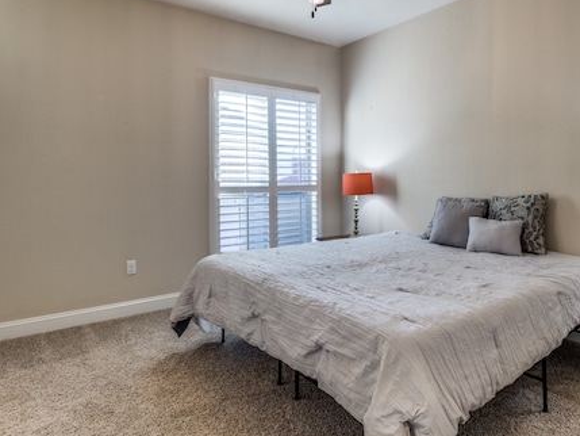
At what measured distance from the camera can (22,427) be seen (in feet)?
7.21

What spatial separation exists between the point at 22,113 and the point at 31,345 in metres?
1.69

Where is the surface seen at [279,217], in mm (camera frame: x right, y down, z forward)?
(-94, -16, 4441)

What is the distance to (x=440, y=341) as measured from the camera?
4.89 ft

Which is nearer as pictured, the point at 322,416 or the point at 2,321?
the point at 322,416

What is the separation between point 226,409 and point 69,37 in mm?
3021

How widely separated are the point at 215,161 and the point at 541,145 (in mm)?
2891

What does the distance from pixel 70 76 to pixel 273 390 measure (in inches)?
112

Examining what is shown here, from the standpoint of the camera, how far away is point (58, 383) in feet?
8.55

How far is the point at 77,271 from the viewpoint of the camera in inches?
140

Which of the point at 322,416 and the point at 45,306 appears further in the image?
the point at 45,306

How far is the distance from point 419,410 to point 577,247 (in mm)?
2174

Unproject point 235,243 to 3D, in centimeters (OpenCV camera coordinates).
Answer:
(-51, 24, 420)

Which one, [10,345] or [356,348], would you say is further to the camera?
[10,345]

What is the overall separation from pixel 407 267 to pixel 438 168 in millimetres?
1596

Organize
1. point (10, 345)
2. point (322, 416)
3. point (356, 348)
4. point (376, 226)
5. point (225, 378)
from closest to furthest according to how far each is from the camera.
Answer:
point (356, 348)
point (322, 416)
point (225, 378)
point (10, 345)
point (376, 226)

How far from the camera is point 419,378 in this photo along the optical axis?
1392 mm

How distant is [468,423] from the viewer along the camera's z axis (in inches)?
75.3

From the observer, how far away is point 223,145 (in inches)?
160

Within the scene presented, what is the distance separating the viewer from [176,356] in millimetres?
2889

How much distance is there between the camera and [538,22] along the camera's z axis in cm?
282

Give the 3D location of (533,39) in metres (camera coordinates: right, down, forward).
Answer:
(1.89, -1.39, 2.87)

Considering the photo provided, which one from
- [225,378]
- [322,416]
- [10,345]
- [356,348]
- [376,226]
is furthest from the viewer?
[376,226]
